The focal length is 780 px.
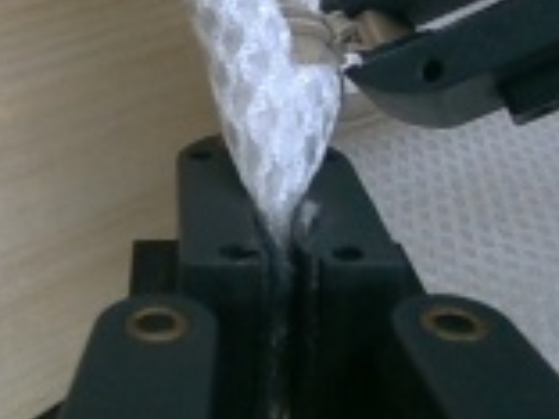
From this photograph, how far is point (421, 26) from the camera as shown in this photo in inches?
5.08

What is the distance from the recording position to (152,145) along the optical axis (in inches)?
5.79

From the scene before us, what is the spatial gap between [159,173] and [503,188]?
8.2 centimetres

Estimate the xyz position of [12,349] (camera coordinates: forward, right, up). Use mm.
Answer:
(123, -43, -22)

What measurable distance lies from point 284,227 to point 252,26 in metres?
0.025

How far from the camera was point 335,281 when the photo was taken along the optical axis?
0.075 m

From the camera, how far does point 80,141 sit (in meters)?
0.139

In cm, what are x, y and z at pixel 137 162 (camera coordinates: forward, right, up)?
(14.4, -2.7, 0.9)

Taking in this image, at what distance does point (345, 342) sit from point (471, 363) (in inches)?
0.62

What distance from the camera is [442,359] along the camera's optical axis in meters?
0.063

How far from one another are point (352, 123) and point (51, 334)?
77 mm

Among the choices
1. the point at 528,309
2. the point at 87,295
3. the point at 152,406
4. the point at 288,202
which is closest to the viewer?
the point at 152,406

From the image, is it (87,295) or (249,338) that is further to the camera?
(87,295)

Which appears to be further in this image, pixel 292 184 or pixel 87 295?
pixel 87 295

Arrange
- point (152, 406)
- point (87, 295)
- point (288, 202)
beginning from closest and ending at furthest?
1. point (152, 406)
2. point (288, 202)
3. point (87, 295)

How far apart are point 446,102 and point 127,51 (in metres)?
0.068

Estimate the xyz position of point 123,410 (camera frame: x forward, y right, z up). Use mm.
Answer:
(58, -12, -15)

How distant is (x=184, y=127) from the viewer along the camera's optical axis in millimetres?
152

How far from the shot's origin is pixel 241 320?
77 mm

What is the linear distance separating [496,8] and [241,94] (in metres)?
0.037

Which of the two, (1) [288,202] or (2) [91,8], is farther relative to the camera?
(2) [91,8]

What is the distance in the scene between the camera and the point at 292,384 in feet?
0.271

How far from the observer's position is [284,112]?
0.094m
